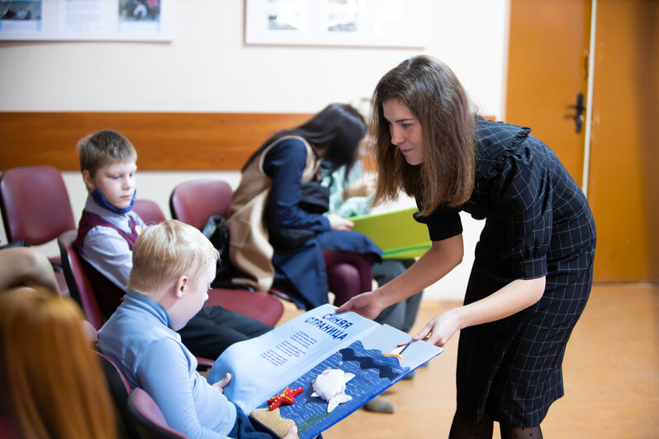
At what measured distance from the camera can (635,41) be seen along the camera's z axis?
3.95 m

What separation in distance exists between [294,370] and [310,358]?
48mm

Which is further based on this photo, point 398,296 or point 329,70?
point 329,70

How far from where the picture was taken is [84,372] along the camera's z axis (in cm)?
65

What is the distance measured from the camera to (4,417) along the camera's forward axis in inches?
23.9

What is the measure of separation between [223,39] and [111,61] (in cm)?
67

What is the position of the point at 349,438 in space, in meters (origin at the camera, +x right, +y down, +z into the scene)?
(0.08, 0.85, 2.15)

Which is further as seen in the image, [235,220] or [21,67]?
[21,67]

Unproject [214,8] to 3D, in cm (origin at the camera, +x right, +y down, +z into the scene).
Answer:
(-68, -124, 324)

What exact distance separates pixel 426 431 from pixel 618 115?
2.95 meters

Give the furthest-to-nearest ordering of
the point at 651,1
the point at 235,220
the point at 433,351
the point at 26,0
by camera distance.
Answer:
the point at 651,1
the point at 26,0
the point at 235,220
the point at 433,351

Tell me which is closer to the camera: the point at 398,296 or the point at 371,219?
the point at 398,296

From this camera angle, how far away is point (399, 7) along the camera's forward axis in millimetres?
3375

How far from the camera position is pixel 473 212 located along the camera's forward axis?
53.1 inches

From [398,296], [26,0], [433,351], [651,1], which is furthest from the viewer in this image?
[651,1]

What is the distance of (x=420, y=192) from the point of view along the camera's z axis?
1.37 m

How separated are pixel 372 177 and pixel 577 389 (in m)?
1.47

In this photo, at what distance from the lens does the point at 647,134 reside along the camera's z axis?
4074 mm

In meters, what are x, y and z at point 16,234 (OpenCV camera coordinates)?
(-1.39, 0.07, 2.45)

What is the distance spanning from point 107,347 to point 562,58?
371cm

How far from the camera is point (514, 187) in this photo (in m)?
1.19

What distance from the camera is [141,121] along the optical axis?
3266mm

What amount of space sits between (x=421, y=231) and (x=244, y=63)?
1.62m
